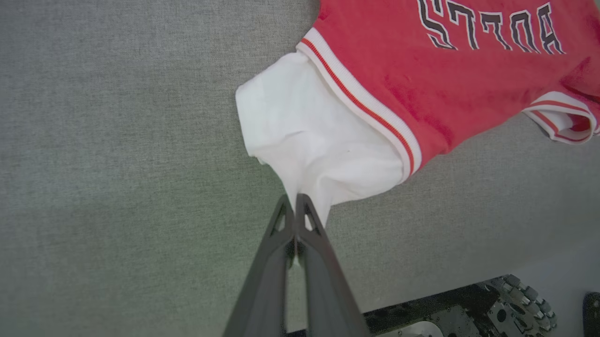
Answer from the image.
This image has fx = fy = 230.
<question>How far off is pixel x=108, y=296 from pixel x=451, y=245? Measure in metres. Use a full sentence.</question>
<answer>The distance from pixel x=451, y=245 to pixel x=108, y=296 is 0.256m.</answer>
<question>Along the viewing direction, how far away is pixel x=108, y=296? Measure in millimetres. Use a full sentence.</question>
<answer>The depth of pixel x=108, y=296 is 142mm.</answer>
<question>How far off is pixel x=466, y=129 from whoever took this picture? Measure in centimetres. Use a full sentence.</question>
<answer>Measured from the camera, pixel x=466, y=129 is 17.0cm away.</answer>
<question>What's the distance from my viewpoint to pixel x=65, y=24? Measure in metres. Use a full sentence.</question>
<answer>From the viewpoint of this photo, pixel x=65, y=24 is 0.146m away.</answer>
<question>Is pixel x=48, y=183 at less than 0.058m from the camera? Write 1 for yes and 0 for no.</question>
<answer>0</answer>
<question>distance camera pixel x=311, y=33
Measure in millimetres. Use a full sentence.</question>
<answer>In camera coordinates, pixel x=311, y=33 has a depth of 158mm.</answer>
